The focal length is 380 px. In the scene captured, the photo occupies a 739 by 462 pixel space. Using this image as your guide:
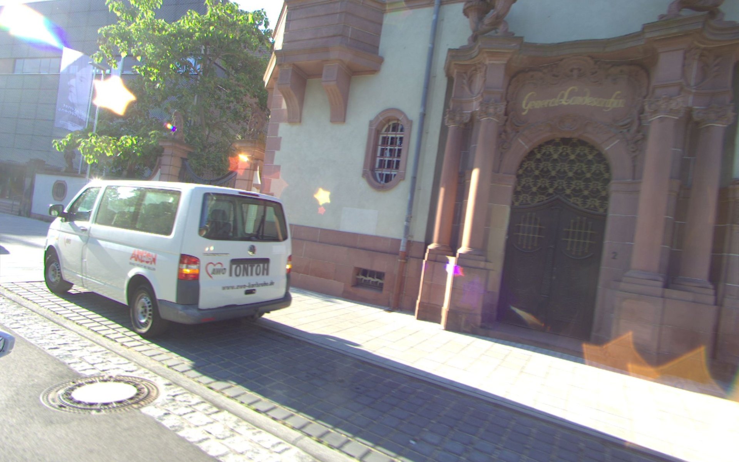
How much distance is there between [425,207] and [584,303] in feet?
11.6

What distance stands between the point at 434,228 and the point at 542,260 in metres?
2.19

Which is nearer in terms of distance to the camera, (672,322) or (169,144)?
(672,322)

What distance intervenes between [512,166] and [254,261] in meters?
5.25

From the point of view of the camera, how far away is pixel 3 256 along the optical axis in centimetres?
902

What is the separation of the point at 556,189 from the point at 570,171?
408mm

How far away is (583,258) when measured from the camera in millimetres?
7162

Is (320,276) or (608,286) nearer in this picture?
(608,286)

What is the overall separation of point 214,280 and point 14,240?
37.9 ft

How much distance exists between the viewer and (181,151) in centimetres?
1482

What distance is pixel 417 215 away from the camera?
8263 mm

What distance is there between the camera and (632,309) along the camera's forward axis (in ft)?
19.0

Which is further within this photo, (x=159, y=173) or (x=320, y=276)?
(x=159, y=173)

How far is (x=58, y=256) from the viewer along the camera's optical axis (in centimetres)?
619

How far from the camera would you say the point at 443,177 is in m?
7.66

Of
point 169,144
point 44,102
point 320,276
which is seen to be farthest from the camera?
point 44,102

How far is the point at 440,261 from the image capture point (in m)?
7.47

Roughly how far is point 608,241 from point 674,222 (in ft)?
3.17

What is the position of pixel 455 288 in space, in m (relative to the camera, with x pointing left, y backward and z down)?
(-1.54, -6.89, 0.83)

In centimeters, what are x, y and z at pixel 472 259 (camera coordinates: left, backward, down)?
(-182, -688, 32)

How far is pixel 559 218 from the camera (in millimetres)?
7398

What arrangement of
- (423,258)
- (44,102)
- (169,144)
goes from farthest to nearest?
(44,102) → (169,144) → (423,258)

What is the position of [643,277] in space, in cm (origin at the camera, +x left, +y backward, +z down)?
(-413, -576, 53)
